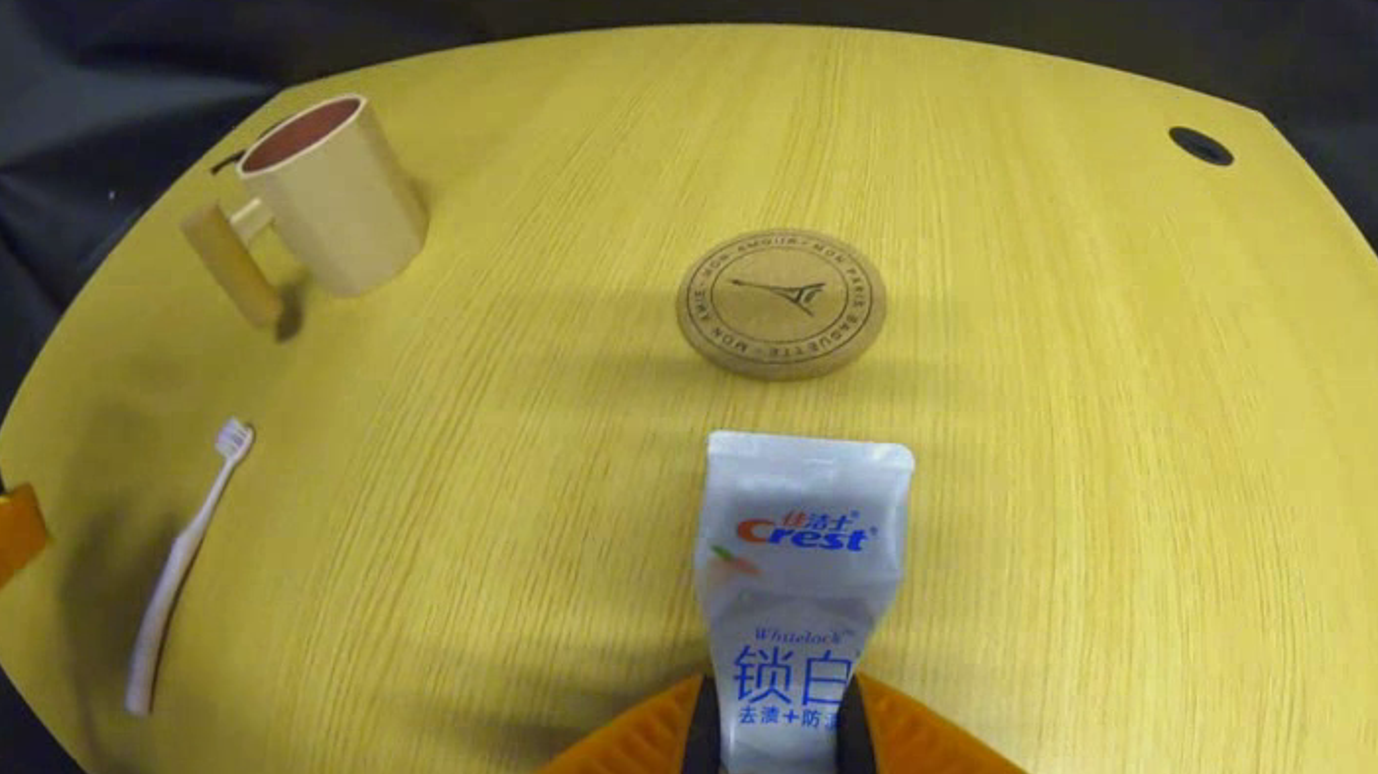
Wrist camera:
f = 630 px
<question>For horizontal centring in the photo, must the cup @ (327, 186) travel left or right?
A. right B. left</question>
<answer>A. right</answer>
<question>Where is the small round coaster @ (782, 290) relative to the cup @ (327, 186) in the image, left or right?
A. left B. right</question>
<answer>B. right</answer>
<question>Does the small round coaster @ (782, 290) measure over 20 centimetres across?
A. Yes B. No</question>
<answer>B. No</answer>
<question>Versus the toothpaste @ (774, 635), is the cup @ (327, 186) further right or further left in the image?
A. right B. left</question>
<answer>B. left</answer>
